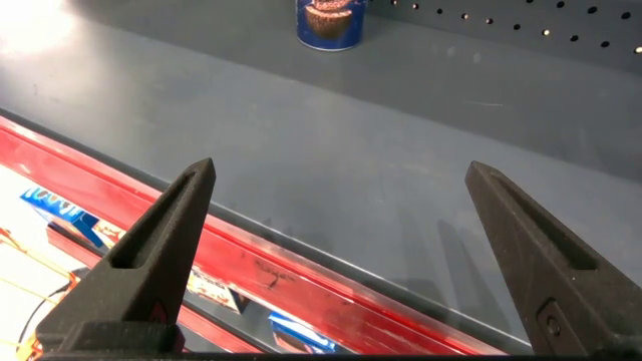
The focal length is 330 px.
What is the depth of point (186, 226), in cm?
9.6
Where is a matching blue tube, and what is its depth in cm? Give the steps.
Location: (329, 23)
Edges: (297, 25), (362, 25)
Apparent size = 362 - 297 = 65 px
Actual size ≈ 6.0 cm
Depth = focal length × actual size / apparent size = 330 × 6.0 / 65 = 30.5 cm
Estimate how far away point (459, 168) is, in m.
0.200
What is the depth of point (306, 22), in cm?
29.7
